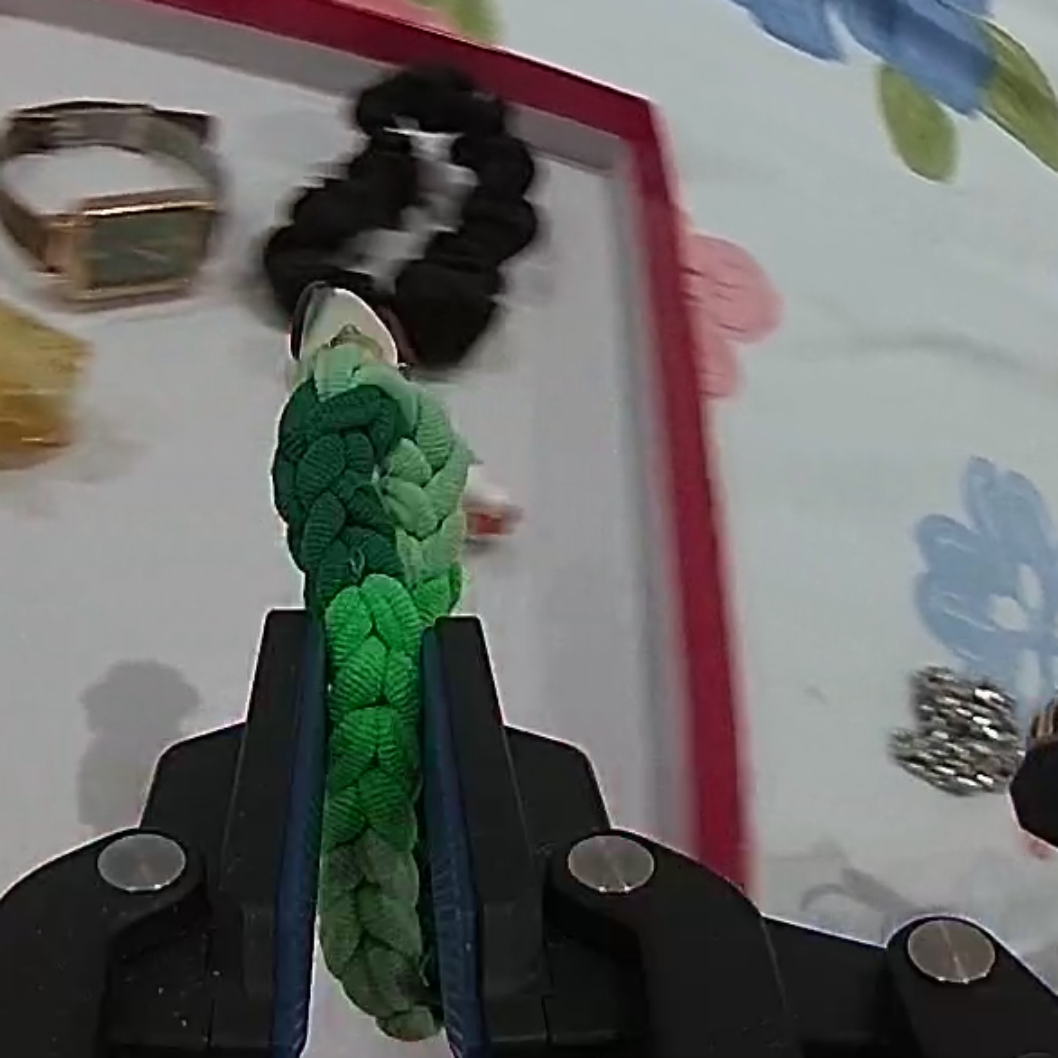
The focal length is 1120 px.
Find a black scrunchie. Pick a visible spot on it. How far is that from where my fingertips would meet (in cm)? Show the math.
Where the fingertips would meet: pixel (365, 657), depth ~ 13.1 cm
Black scrunchie: pixel (443, 298), depth ~ 25.3 cm
Forward = object depth - fingertip depth = 25.3 - 13.1 = 12.2 cm
Right of the fingertips ~ 1.7 cm
Down from the fingertips ~ -5.0 cm
Straight-line distance = sqrt(forward**2 + right**2 + down**2) = sqrt(12.2**2 + 1.7**2 + (-5.0)**2) = 13.3 cm
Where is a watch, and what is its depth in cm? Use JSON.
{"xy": [132, 242], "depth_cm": 24.2}
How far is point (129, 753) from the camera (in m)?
0.187
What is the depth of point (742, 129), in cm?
36.4
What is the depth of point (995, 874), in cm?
22.6
